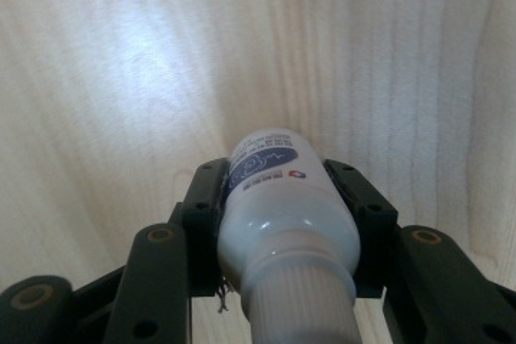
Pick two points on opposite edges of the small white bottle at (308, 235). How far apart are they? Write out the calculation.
True span ≈ 3.2 cm
Edge pixels: (218, 237), (357, 235)
Apparent span = sqrt((357 - 218)^2 + (237 - 235)^2) = 139 px
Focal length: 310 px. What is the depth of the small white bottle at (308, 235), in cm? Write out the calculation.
Depth = focal length * true span / apparent span = 310 * 3.2 / 139 = 7.1 cm
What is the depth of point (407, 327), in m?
0.063
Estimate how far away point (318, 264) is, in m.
0.059
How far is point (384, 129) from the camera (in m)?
0.117
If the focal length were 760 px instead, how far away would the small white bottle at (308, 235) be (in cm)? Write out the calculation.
Depth = focal length * true span / apparent span = 760 * 3.2 / 139 = 17.5 cm
